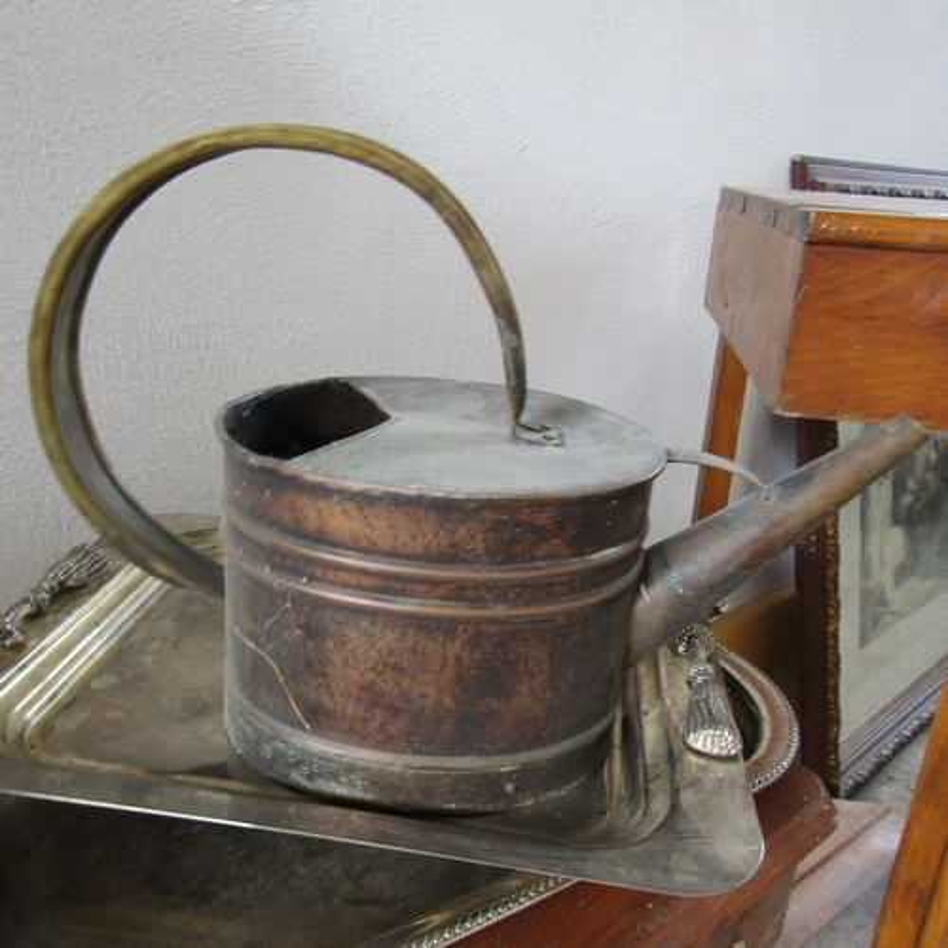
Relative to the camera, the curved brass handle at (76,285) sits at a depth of 63.2 cm.
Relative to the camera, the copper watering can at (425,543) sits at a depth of 58.5 cm.
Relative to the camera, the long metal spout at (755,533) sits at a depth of 70.0 cm.
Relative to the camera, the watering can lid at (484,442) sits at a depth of 64.5 cm.
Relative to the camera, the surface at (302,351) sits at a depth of 96.9 cm.
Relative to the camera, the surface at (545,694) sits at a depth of 63.1 cm.
